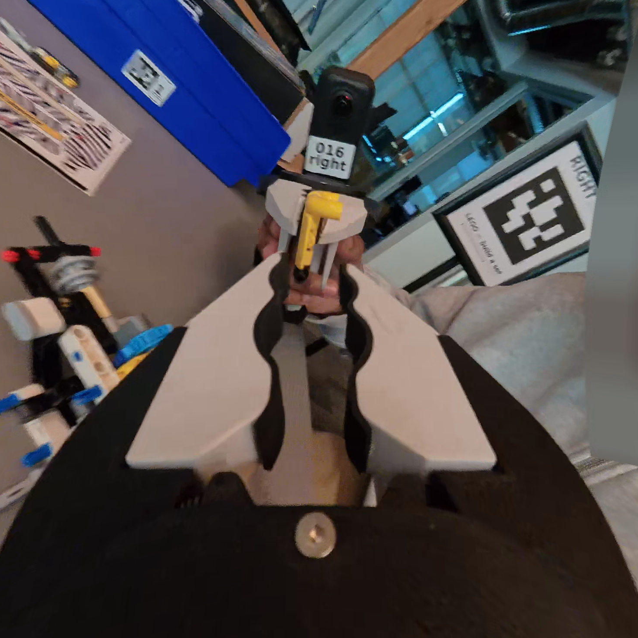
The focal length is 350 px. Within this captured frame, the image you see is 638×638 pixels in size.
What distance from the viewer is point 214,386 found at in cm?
8.0

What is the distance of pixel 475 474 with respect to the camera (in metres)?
0.06

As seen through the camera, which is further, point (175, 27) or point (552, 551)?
point (175, 27)

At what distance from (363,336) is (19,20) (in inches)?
15.50

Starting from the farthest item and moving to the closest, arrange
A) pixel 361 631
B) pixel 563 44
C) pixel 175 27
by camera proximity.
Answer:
pixel 563 44, pixel 175 27, pixel 361 631

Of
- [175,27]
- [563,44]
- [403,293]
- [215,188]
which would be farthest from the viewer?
[563,44]

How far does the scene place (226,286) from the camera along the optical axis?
32.1 centimetres

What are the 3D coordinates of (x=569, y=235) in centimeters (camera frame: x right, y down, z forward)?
(52.3, -17.7, 71.2)

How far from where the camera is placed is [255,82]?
388 mm

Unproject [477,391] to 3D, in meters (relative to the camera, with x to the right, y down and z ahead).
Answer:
(0.035, 0.016, 0.078)

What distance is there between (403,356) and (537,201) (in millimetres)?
784

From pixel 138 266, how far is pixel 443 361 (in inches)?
8.97

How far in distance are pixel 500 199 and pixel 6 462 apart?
31.93 inches

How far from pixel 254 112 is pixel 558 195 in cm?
63.6

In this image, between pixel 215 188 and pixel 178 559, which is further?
pixel 215 188

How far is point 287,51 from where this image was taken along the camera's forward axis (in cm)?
132.8

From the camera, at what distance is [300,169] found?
20.10 inches

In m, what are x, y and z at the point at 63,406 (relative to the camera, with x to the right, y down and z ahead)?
(-0.109, 0.036, 0.154)

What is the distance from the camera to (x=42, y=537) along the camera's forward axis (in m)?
0.06

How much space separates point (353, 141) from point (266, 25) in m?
1.41

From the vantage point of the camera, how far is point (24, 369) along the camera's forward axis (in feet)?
0.52

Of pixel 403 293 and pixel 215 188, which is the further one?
pixel 403 293

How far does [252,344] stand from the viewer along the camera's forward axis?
3.57 inches
